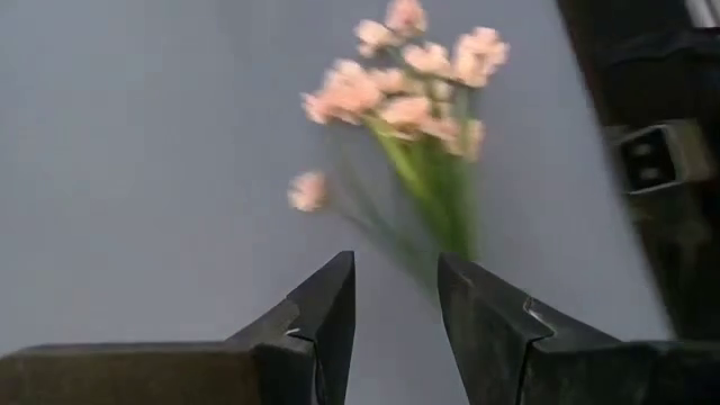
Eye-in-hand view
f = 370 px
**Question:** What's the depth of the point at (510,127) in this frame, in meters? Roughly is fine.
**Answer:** about 0.29 meters

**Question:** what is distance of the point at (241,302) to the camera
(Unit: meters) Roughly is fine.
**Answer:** about 0.23 meters

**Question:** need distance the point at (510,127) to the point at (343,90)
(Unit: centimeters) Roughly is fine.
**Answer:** about 14 centimeters

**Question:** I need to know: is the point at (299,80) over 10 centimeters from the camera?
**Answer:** yes

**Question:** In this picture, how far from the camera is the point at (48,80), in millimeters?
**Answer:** about 243 millimeters

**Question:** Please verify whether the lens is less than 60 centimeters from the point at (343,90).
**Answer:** yes

